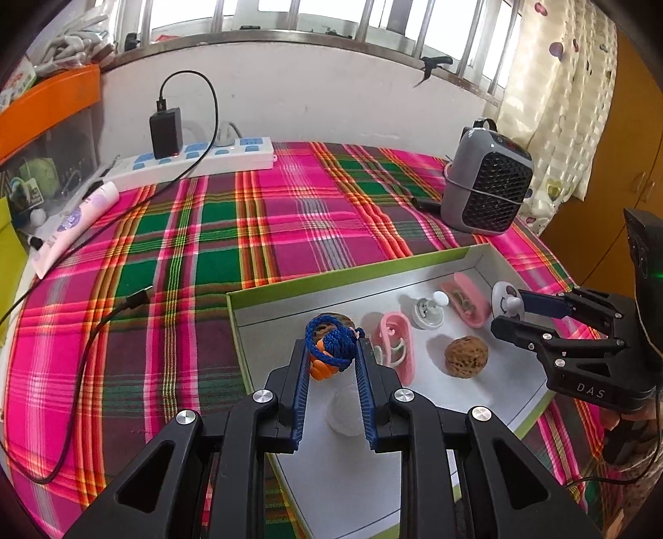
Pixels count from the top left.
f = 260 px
**The spot at pixel (x=373, y=408) and the spot at pixel (x=362, y=217): which is further from the camera?
[A] the spot at pixel (x=373, y=408)
[B] the spot at pixel (x=362, y=217)**
B

**What's the distance to the spot at pixel (x=330, y=172) from the camera position?
[A] 34 cm
[B] 17 cm**
A

**Camera-to-spot at pixel (x=276, y=218) range?
[A] 4 cm
[B] 8 cm
[C] 13 cm
[D] 24 cm**
D

**Is the spot at pixel (x=312, y=269) farther from the camera than the spot at pixel (x=255, y=210)?
[A] No
[B] Yes**
A

**Estimate the camera's range to the spot at pixel (x=503, y=229).
[A] 16 cm
[B] 28 cm
[C] 10 cm**
B

